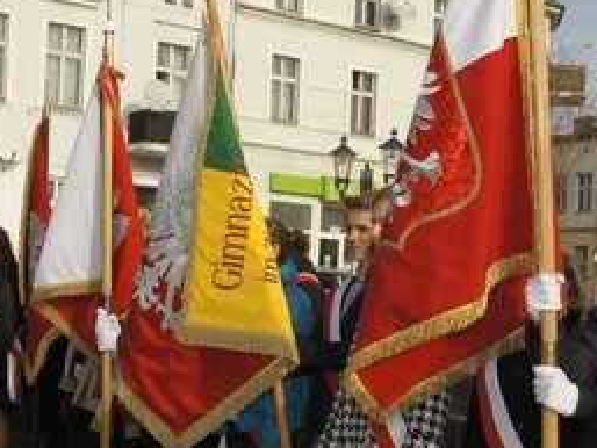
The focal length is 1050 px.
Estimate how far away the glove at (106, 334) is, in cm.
472.0
